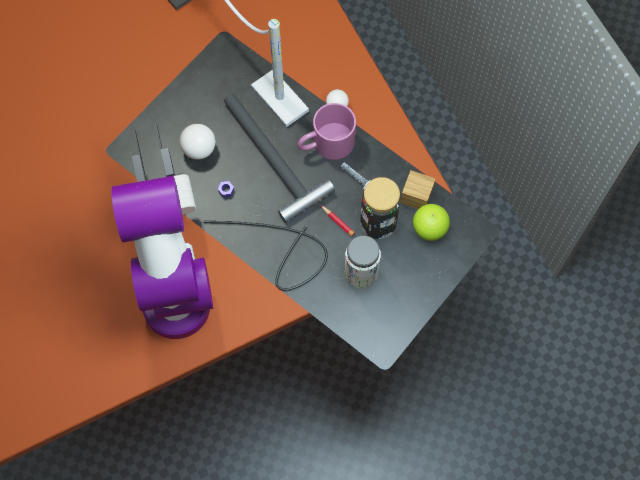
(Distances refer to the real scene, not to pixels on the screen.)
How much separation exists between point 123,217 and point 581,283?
1346mm

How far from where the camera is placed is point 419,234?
1.941 m

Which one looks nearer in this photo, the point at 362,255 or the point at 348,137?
the point at 362,255

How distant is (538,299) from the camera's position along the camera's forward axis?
2595mm

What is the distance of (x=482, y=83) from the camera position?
8.209ft

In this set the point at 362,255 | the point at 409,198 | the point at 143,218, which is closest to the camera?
the point at 143,218

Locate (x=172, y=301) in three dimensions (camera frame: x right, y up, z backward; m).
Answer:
(-0.242, -0.101, -1.760)

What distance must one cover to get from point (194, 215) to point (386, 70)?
1.010 metres

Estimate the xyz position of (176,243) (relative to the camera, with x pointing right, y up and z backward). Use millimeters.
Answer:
(-231, -6, -1731)

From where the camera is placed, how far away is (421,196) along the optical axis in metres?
1.951

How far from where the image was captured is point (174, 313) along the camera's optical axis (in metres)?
1.832

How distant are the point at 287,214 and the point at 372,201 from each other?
18.9 cm

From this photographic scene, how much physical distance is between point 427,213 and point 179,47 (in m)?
0.609

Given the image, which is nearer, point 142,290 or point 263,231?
point 142,290

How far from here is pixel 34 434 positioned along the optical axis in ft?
6.059

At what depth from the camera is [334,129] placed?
80.74 inches

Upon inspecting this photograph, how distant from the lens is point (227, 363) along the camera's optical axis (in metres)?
2.541

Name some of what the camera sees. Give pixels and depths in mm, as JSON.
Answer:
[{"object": "ball", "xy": [197, 141], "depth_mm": 1977}, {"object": "block", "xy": [417, 190], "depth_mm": 1956}]
